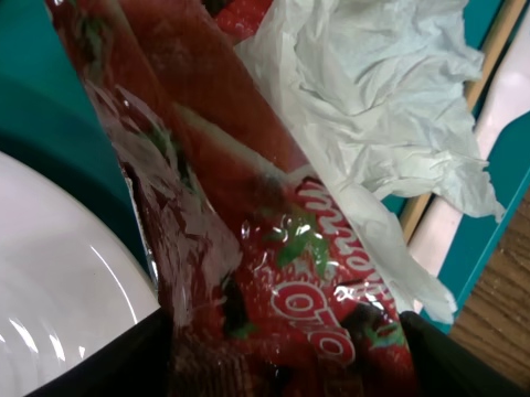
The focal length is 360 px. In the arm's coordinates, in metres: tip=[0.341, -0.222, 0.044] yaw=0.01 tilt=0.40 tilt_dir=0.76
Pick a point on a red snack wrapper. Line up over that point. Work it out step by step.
Red snack wrapper: at (274, 297)
Spot straight below the gripper: (285, 326)
Offset right in the picture: about -0.010 m
Offset up in the picture: about 0.021 m
Picture right, in the arm's axes = (cos(yaw), sin(yaw)) = (cos(0.01), sin(0.01)) = (1.000, 0.010)
Picture up, in the arm's axes = (-sin(yaw), cos(yaw)) = (-0.010, 1.000)
Move = offset right * picture right + offset up * picture up = -0.010 * (1.000, 0.010) + 0.021 * (-0.010, 1.000) = (-0.010, 0.021) m
New position = tip + move = (0.341, -0.222) + (-0.010, 0.021) = (0.331, -0.201) m
Length of the move = sqrt((-0.010)^2 + 0.021^2) = 0.023 m
Lined up before the move (within 0.02 m)? 0.023 >= 0.02, so no
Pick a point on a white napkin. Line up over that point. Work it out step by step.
White napkin: at (360, 64)
Spot straight below the gripper: (285, 326)
Offset right in the picture: about 0.032 m
Offset up in the picture: about 0.073 m
Picture right, in the arm's axes = (cos(yaw), sin(yaw)) = (cos(0.01), sin(0.01)) = (1.000, 0.010)
Picture up, in the arm's axes = (-sin(yaw), cos(yaw)) = (-0.010, 1.000)
Move = offset right * picture right + offset up * picture up = 0.032 * (1.000, 0.010) + 0.073 * (-0.010, 1.000) = (0.031, 0.073) m
New position = tip + move = (0.341, -0.222) + (0.031, 0.073) = (0.372, -0.149) m
Length of the move = sqrt(0.031^2 + 0.073^2) = 0.079 m
Lined up before the move (within 0.02 m)? 0.079 >= 0.02, so no
